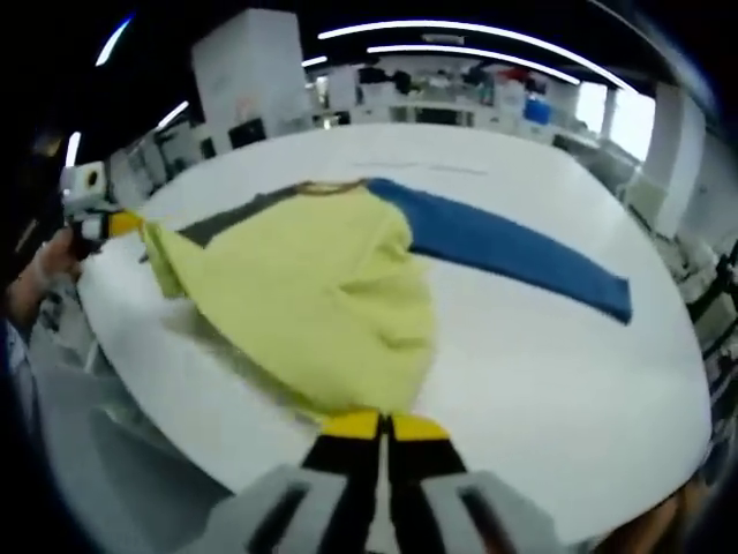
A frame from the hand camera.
Has the surface at (558, 262) got more than 0.19 m of space between it and the camera?
=> yes
how about the surface at (441, 439), is it farther than 0.11 m from the camera
=> no
Please tell me the depth of the surface at (441, 352) as seen from the camera. I need it in meters.
=> 0.187 m
what is distance of the surface at (290, 268) to the camera
I need it in meters.
=> 0.246 m
how far is the surface at (541, 270) from the surface at (290, 268) in real life
I need it in meters.
=> 0.283 m
What is the distance between the surface at (324, 338) and the surface at (245, 472), measured point to point in meters?
=> 0.130 m
Depth of the surface at (245, 472) from the viewer in meters?
=> 0.129 m
what is distance of the surface at (541, 270) to the camera
I need it in meters.
=> 0.233 m
